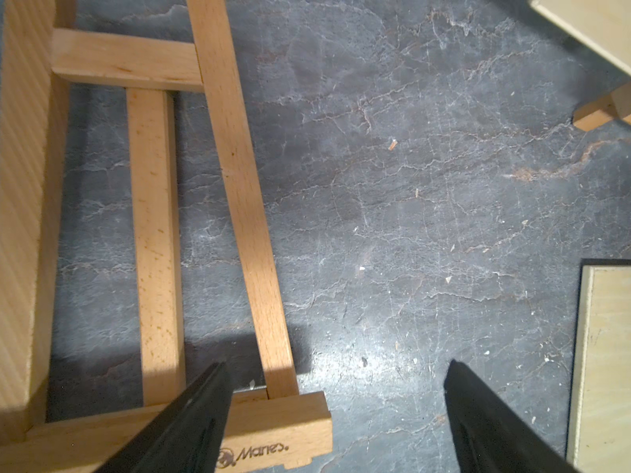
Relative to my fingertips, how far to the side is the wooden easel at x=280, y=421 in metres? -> left 0.030 meters
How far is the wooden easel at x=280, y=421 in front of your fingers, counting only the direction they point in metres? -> 0.021 meters
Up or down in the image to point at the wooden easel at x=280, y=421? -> down
